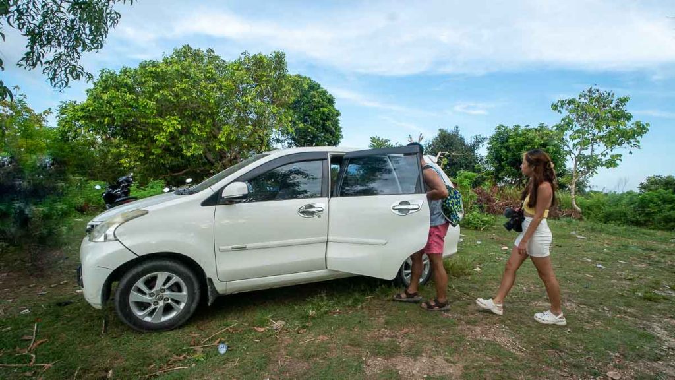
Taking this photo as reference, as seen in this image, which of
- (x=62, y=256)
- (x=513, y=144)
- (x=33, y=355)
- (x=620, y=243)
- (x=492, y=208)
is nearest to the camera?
(x=33, y=355)

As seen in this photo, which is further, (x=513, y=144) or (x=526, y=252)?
(x=513, y=144)

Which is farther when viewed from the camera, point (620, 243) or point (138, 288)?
point (620, 243)

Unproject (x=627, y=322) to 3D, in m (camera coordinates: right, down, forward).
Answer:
(2.98, 1.36, 3.75)

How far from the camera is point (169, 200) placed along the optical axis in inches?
138

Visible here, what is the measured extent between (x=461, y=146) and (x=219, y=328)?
90.7 feet

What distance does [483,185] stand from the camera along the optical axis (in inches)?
595

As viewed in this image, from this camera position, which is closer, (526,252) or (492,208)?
(526,252)

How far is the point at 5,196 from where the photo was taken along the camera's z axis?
4.64 m

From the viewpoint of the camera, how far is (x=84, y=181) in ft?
21.6

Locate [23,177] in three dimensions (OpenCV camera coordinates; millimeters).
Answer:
(-4085, -159, 4750)

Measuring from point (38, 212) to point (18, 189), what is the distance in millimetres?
362

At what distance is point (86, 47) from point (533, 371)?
5831mm

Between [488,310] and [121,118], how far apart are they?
16.9 meters

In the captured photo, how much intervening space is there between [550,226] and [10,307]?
39.0ft

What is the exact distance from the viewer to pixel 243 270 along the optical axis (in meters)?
3.52

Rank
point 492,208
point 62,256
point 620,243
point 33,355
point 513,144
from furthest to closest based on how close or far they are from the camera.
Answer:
point 513,144 > point 492,208 > point 620,243 > point 62,256 > point 33,355

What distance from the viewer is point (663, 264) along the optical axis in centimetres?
654

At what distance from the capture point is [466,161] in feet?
88.9

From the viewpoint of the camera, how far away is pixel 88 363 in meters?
2.86

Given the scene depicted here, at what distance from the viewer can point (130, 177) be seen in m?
6.54

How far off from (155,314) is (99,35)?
349 centimetres

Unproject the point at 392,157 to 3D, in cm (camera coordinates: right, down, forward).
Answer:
(60, -35, 396)
